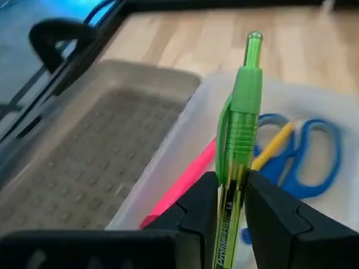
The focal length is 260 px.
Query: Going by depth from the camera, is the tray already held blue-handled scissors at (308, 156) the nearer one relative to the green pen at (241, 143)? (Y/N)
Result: N
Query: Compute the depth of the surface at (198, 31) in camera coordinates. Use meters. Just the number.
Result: 0.359
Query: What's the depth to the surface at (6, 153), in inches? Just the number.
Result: 9.6
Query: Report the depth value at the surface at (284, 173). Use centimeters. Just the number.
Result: 18.7
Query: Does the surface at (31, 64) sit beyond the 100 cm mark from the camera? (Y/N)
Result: Y
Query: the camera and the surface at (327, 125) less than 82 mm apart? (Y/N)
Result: N
